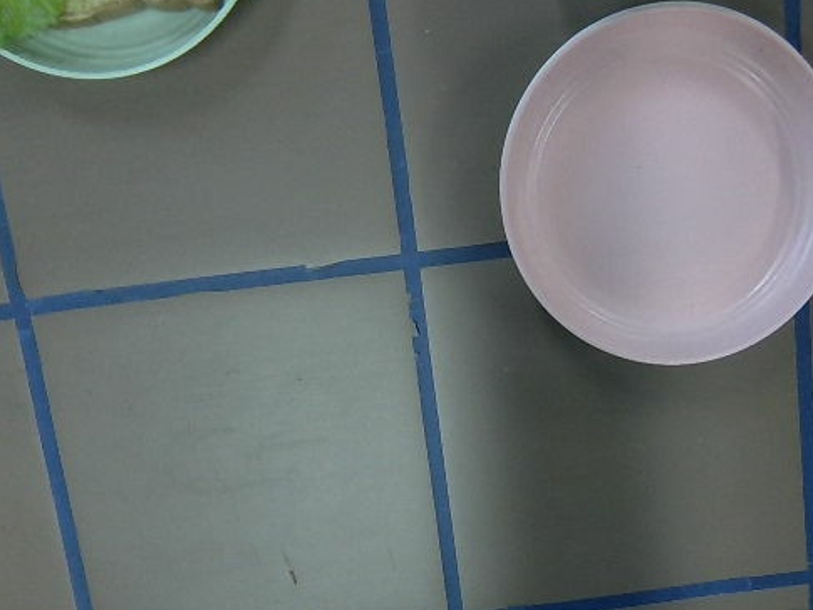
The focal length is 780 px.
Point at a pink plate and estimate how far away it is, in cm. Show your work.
Location: (676, 168)
Edge pixels: (675, 4), (675, 362)
Size in the image = 362 - 4 = 358 px
Real size: about 20.3 cm
Depth = focal length * real size / size in the image = 780 * 20.3 / 358 = 44.2 cm
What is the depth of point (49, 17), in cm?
42.2
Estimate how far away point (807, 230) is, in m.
0.461
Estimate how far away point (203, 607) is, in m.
0.508
